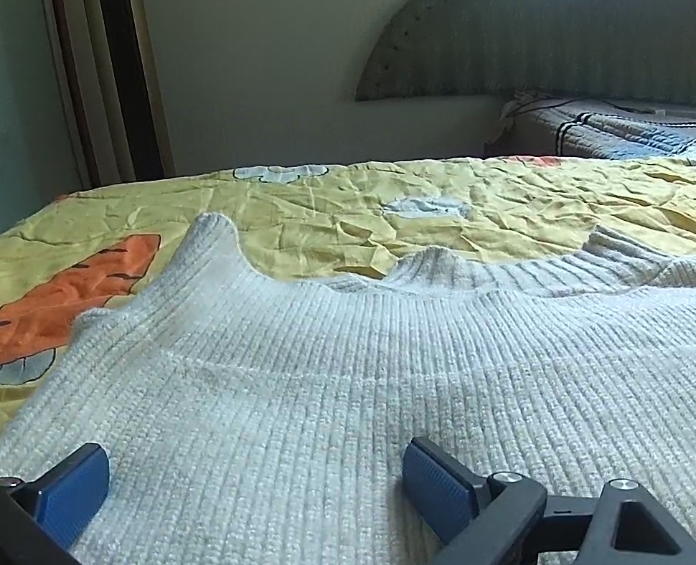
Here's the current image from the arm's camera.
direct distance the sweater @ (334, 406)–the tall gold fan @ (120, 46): 44.4 in.
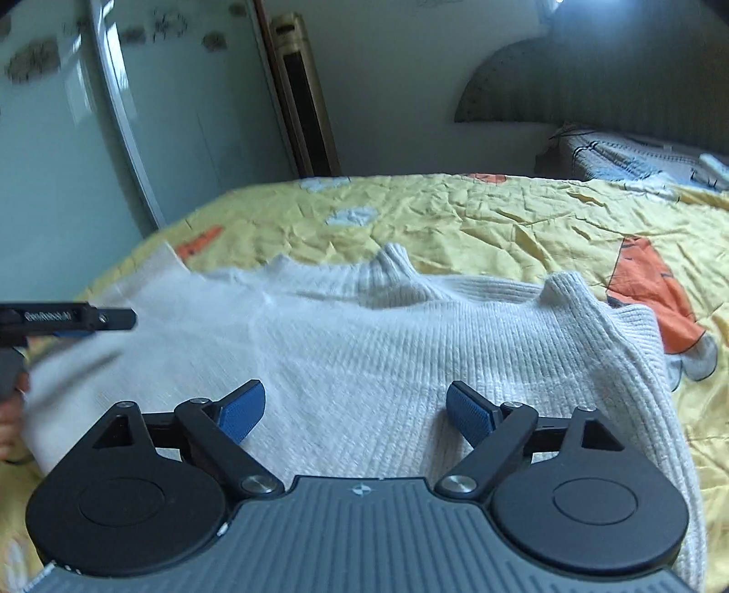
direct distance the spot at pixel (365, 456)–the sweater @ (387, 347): 2.7 in.
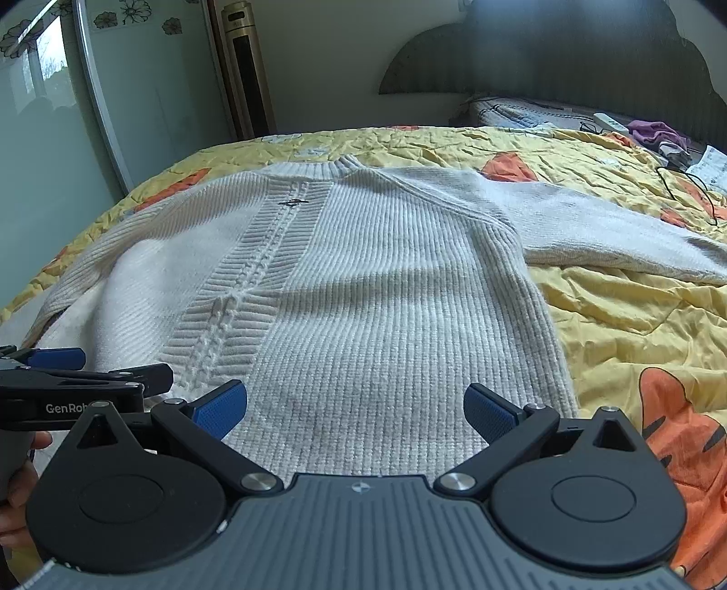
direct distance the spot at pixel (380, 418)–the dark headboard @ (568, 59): 64.3 in.
